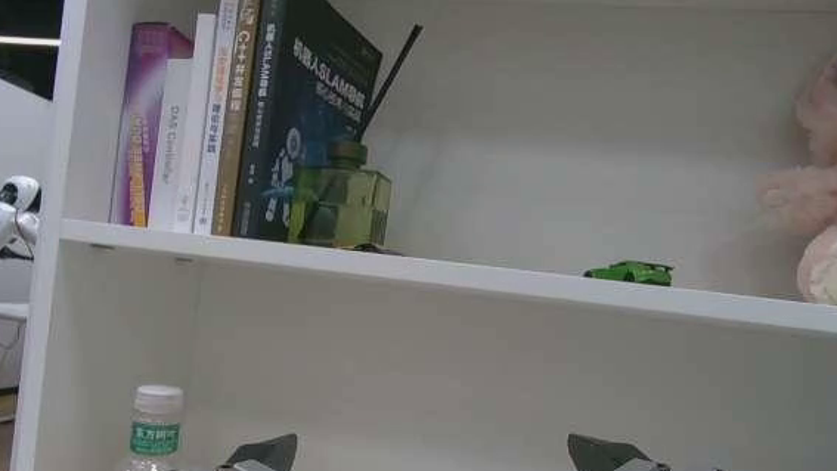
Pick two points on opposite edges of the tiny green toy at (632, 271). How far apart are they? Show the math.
Physical span: about 6.4 cm
Endpoints: (597, 268), (672, 276)
Apparent span = sqrt((672 - 597)^2 + (276 - 268)^2) = 75 px
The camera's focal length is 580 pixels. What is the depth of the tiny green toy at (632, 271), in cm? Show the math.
Depth = focal length * physical span / apparent span = 580 * 6.4 / 75 = 49.5 cm
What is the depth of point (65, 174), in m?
0.512
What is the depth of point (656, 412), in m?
0.638
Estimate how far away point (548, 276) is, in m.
0.430
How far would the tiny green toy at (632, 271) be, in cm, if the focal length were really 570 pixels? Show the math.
Depth = focal length * physical span / apparent span = 570 * 6.4 / 75 = 48.6 cm
